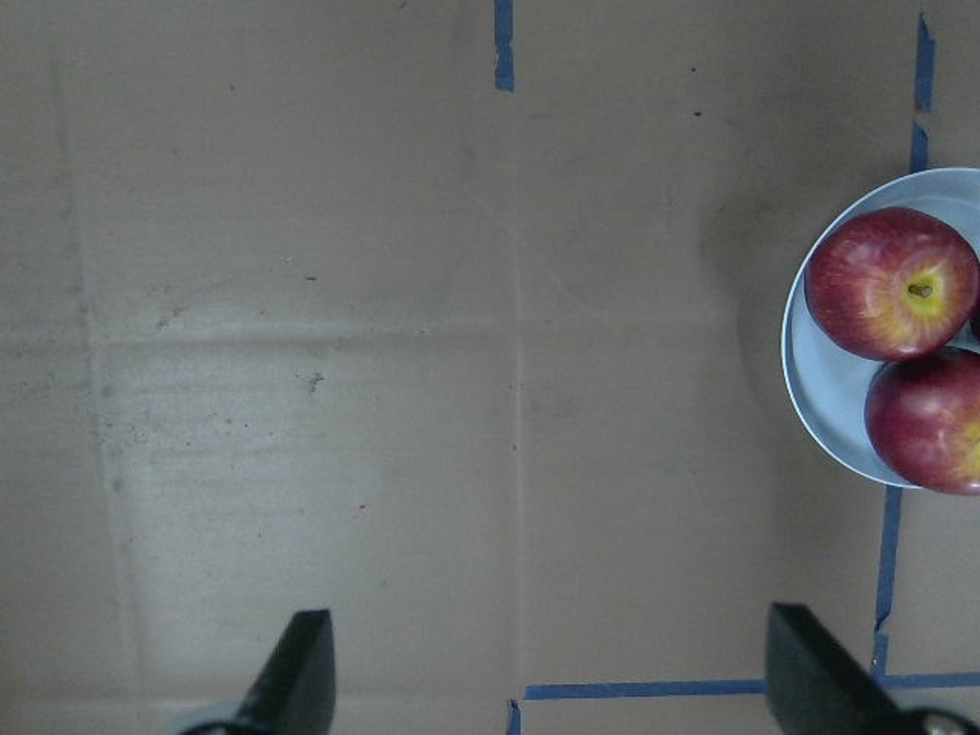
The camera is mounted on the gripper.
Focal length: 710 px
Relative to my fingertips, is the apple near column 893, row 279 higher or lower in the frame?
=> The apple near column 893, row 279 is higher in the frame.
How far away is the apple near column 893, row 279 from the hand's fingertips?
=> About 27.6cm from the apple near column 893, row 279.
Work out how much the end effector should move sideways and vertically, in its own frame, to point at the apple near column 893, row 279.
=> You'd move 18.1cm to the right and 8.4cm up.
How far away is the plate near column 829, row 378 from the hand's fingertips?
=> About 31.5cm from the plate near column 829, row 378.
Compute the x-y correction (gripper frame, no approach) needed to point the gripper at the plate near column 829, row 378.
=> It's 18.3cm to the right and 2.8cm up.
